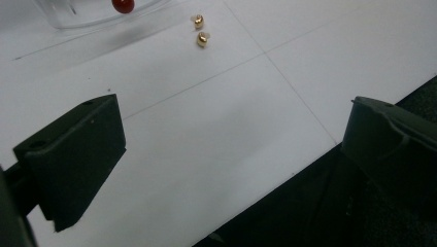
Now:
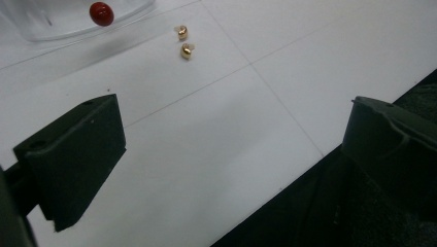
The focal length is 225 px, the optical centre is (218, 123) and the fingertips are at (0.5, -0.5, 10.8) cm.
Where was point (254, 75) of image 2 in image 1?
[267, 64]
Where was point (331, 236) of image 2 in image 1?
[343, 224]
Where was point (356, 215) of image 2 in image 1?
[369, 205]
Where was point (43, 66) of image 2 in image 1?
[68, 51]
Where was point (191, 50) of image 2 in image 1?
[207, 38]
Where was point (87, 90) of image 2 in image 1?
[107, 74]
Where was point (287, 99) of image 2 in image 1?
[300, 87]
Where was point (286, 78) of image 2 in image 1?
[299, 67]
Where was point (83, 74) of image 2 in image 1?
[104, 60]
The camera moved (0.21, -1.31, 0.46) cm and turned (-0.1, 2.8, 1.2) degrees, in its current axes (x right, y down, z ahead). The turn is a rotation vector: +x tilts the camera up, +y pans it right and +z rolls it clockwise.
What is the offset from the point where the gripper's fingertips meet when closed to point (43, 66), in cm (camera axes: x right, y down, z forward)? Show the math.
Match in image 1: (68, 51)
Lens distortion: small
Corrected for the turn = (68, 51) rotated by (0.1, -2.8, -1.2) degrees = (50, 51)
Shift in y = 51 - 66 = -15 px
Pixels from centre = 51 - 123 = -72 px
Depth = (focal length * move down - pixels from centre * move ahead) / shift = (225 * (-1.31) - (-72) * 0.46) / (-15) = (-294.75 - (-33.12)) / (-15) = -261.63 / (-15) = 17.4 cm
Right of the camera ~ -13.7 cm
Down from the camera ~ -4.5 cm
From the fingertips = (right, down, depth) - fingertips = (-13.7, -4.5, 17.4) - (0.5, -0.5, 10.8) = (-14.2, -4.0, 6.6) cm
Between the fingers? no
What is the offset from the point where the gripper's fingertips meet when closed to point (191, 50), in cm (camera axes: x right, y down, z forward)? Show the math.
Match in image 1: (207, 38)
Lens distortion: small
Corrected for the turn = (207, 38) rotated by (0.1, -2.8, -1.2) degrees = (194, 38)
Shift in y = 38 - 50 = -12 px
Pixels from centre = 38 - 123 = -85 px
Depth = (focal length * move down - pixels from centre * move ahead) / shift = (225 * (-1.31) - (-85) * 0.46) / (-12) = (-294.75 - (-39.1)) / (-12) = -255.65 / (-12) = 21.3 cm
Right of the camera = (x - centre x) * depth / focal length = (191 - 218) * 21.3 / 225 = -2.6 cm
Down from the camera = (y - centre y) * depth / focal length = (50 - 123) * 21.3 / 225 = -6.9 cm
From the fingertips = (right, down, depth) - fingertips = (-2.6, -6.9, 21.3) - (0.5, -0.5, 10.8) = (-3.1, -6.4, 10.5) cm
Between the fingers? no
